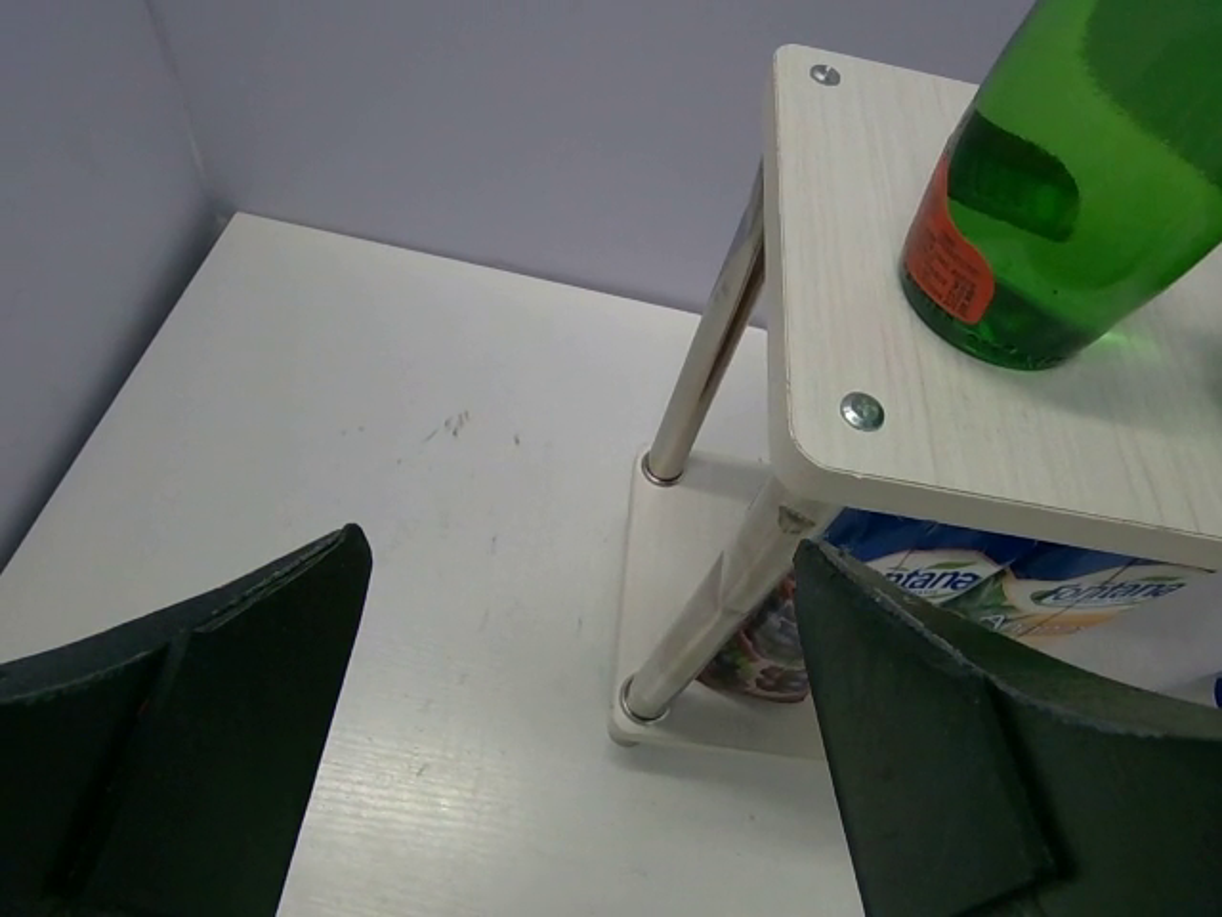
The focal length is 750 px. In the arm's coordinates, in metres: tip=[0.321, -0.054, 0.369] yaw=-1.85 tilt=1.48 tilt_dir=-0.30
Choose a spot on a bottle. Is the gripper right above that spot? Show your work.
Bottle: at (1072, 201)
Spot straight below the gripper: (488, 826)
Error right in the image ~ 0.106 m
Error up in the image ~ 0.079 m
Image right, in the arm's axes = (cos(yaw), sin(yaw)) = (cos(-1.85), sin(-1.85)) = (-0.276, -0.961)
Image up, in the arm's axes = (-sin(yaw), cos(yaw)) = (0.961, -0.276)
Move = error right * image right + error up * image up = 0.106 * (-0.276, -0.961) + 0.079 * (0.961, -0.276) = (0.047, -0.124) m
Goal = tip + move = (0.321, -0.054) + (0.047, -0.124) = (0.368, -0.178) m
Length of the move = sqrt(0.047**2 + (-0.124)**2) = 0.133 m
Lined up (within 0.02 m)? 0.133 >= 0.02, so no
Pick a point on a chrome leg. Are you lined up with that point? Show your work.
Chrome leg: at (739, 277)
Spot straight below the gripper: (488, 826)
Error right in the image ~ 0.086 m
Error up in the image ~ 0.208 m
Image right, in the arm's axes = (cos(yaw), sin(yaw)) = (cos(-1.85), sin(-1.85)) = (-0.276, -0.961)
Image up, in the arm's axes = (-sin(yaw), cos(yaw)) = (0.961, -0.276)
Move = error right * image right + error up * image up = 0.086 * (-0.276, -0.961) + 0.208 * (0.961, -0.276) = (0.176, -0.140) m
Goal = tip + move = (0.321, -0.054) + (0.176, -0.140) = (0.497, -0.194) m
Length of the move = sqrt(0.176**2 + (-0.140)**2) = 0.225 m
Lined up (within 0.02 m)? 0.225 >= 0.02, so no
